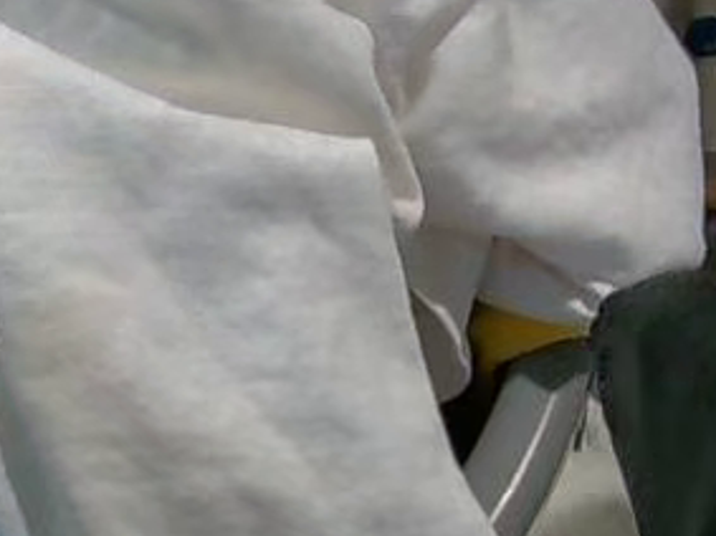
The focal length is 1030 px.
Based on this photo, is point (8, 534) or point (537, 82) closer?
point (8, 534)

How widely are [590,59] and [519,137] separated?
22 mm

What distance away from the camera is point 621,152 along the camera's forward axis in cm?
17.9

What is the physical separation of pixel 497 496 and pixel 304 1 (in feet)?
0.290

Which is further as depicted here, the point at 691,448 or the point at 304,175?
the point at 304,175

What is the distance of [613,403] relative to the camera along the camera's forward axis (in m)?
0.112

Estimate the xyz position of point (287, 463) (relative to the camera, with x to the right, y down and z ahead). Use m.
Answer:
(-0.009, 0.024, 0.126)

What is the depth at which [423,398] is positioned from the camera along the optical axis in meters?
0.143

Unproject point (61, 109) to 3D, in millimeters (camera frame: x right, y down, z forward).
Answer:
(-37, -20, 124)

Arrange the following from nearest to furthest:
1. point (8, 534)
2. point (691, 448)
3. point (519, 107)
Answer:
1. point (691, 448)
2. point (8, 534)
3. point (519, 107)

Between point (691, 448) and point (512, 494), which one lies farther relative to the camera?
point (512, 494)

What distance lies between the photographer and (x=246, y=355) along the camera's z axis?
4.98 inches

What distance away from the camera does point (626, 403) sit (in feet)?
0.351

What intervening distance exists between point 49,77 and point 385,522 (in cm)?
7.1

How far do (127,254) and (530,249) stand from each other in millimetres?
72

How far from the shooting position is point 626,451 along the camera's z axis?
0.357 feet

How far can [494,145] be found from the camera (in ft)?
0.536

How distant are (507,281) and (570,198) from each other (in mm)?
17

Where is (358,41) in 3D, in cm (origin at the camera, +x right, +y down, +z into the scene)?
(0.0, -3.1, 14.2)

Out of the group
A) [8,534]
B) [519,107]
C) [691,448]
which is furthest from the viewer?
[519,107]

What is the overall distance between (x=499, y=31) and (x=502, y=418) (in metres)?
0.064

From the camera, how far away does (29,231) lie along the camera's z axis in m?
0.118

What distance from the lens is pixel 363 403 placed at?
0.134 meters
